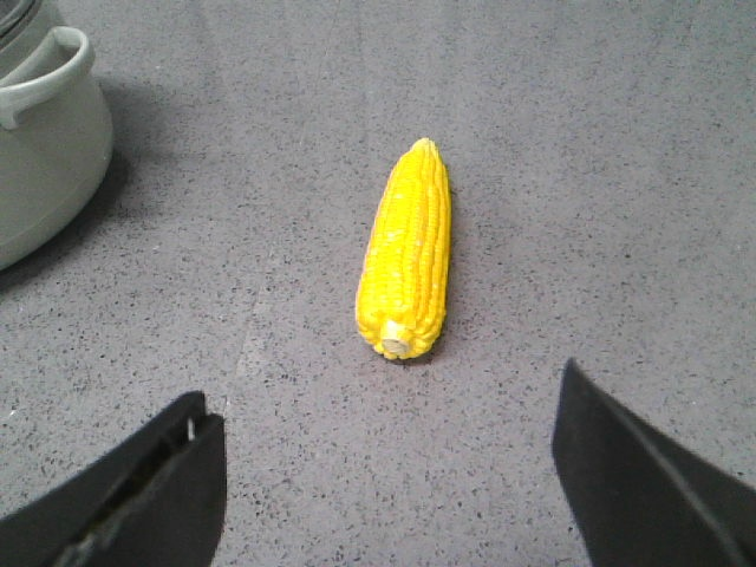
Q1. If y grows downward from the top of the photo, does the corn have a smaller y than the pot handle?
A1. no

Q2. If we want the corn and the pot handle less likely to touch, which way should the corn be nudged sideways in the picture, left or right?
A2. right

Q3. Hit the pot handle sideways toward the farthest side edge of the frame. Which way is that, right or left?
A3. right

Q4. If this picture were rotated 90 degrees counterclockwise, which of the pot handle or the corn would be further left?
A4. the pot handle

